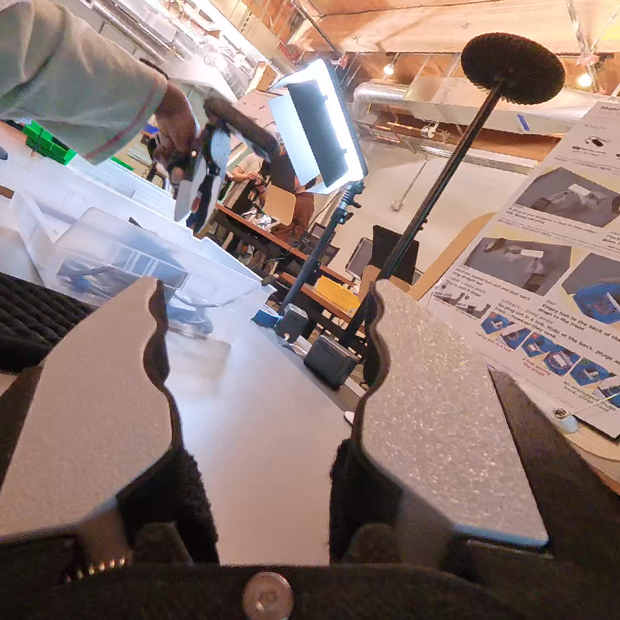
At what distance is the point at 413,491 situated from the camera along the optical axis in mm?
69

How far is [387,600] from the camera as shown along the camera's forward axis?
0.169ft

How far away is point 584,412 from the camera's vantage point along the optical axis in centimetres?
48.0

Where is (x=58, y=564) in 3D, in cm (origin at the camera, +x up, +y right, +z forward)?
(-3.4, -3.4, 5.4)

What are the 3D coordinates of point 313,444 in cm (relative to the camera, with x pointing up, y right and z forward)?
(-14.3, 0.0, 45.6)

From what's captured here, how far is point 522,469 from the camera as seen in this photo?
7.4 cm

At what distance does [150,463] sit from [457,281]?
62.4cm

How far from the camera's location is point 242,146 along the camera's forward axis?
2.874 meters

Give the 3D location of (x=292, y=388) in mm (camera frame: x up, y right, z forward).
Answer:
(-108, -29, 585)

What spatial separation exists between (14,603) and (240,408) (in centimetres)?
38.8

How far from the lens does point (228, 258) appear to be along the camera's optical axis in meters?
0.677

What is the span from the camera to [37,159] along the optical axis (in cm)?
99.5

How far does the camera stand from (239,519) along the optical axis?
27.3 cm

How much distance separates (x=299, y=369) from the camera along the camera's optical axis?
2.312 feet
